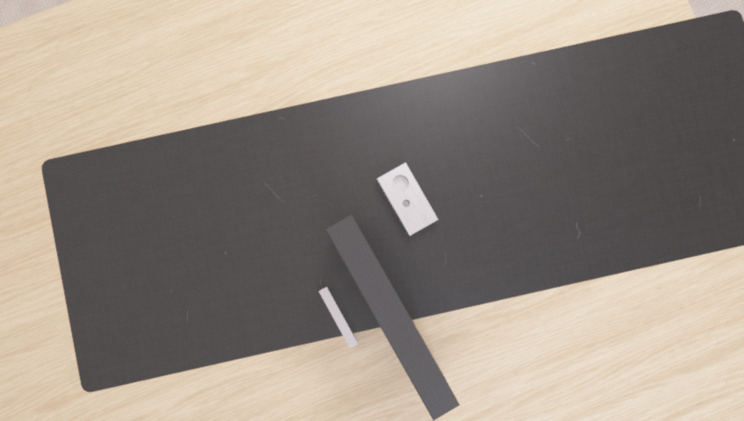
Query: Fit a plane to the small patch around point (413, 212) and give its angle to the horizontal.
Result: 0°
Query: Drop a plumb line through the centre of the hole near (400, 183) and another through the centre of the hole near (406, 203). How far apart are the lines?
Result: 20 millimeters
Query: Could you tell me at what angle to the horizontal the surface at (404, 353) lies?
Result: 0°
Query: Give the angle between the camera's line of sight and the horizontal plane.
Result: 86°
